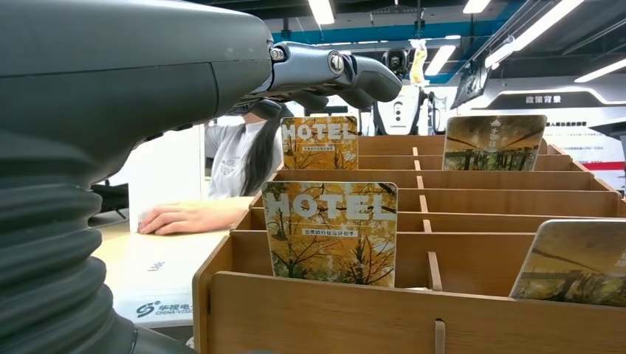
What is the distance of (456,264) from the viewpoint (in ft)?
0.48

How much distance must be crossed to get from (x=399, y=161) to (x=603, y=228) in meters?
0.15

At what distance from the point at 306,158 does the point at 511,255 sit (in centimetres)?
13.8

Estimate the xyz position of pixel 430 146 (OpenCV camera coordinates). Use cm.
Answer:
(9.5, -2.3, 25.9)

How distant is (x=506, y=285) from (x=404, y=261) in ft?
0.15

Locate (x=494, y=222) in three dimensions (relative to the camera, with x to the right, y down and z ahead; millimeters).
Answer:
(91, 24, 158)

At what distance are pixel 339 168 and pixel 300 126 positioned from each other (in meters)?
0.04

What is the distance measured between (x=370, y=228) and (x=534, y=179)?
0.436 ft

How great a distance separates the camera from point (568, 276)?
10.6 centimetres

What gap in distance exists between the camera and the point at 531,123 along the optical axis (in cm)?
18.8

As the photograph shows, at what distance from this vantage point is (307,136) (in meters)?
0.23

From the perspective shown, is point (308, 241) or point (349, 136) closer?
point (308, 241)

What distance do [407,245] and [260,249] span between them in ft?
0.24

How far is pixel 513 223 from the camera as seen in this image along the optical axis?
0.16 m

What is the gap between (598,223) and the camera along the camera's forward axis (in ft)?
0.30

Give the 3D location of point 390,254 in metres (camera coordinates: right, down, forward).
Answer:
(0.032, 0.033, 0.134)

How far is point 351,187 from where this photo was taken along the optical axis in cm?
12.6

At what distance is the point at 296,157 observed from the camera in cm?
23.2

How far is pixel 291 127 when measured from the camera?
0.23 metres
